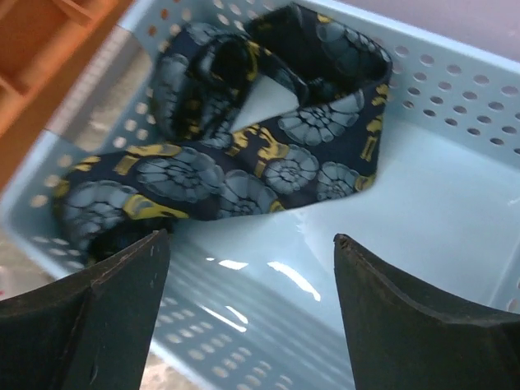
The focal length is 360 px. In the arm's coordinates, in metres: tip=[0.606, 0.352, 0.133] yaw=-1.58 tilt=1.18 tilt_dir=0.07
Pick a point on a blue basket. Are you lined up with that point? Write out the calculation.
Blue basket: pixel (478, 213)
Where the gripper would land if it went straight down: (285, 267)
Error right in the image ≈ 0.130 m
Error up in the image ≈ 0.031 m
Image right, in the arm's axes = (cos(yaw), sin(yaw)) = (cos(-1.58), sin(-1.58)) = (-0.009, -1.000)
Image up, in the arm's axes = (-sin(yaw), cos(yaw)) = (1.000, -0.009)
Move = error right × image right + error up × image up = 0.130 × (-0.009, -1.000) + 0.031 × (1.000, -0.009) = (0.030, -0.130) m
Target = tip + move = (0.606, 0.352) + (0.030, -0.130) = (0.636, 0.222) m
Distance to move = √(0.030² + (-0.130)²) = 0.133 m
Lined up (within 0.02 m)? 0.133 ≥ 0.02, so no
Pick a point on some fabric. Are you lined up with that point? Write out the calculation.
Fabric: pixel (296, 160)
Where the gripper would land if it went straight down: (285, 267)
Error right in the image ≈ 0.012 m
Error up in the image ≈ 0.070 m
Image right, in the arm's axes = (cos(yaw), sin(yaw)) = (cos(-1.58), sin(-1.58)) = (-0.009, -1.000)
Image up, in the arm's axes = (-sin(yaw), cos(yaw)) = (1.000, -0.009)
Move = error right × image right + error up × image up = 0.012 × (-0.009, -1.000) + 0.070 × (1.000, -0.009) = (0.070, -0.013) m
Target = tip + move = (0.606, 0.352) + (0.070, -0.013) = (0.676, 0.339) m
Distance to move = √(0.070² + (-0.013)²) = 0.071 m
Lined up (within 0.02 m)? 0.071 ≥ 0.02, so no
